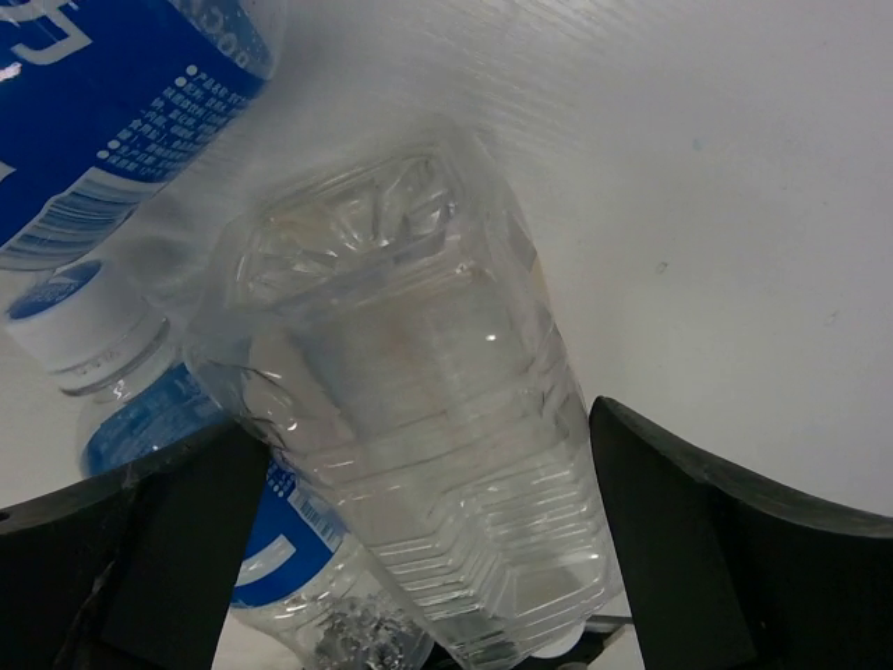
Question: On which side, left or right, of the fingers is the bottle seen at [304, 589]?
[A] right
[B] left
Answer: B

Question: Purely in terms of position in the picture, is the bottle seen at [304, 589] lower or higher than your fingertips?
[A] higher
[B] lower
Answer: B

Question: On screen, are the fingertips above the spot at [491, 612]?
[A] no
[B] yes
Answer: B

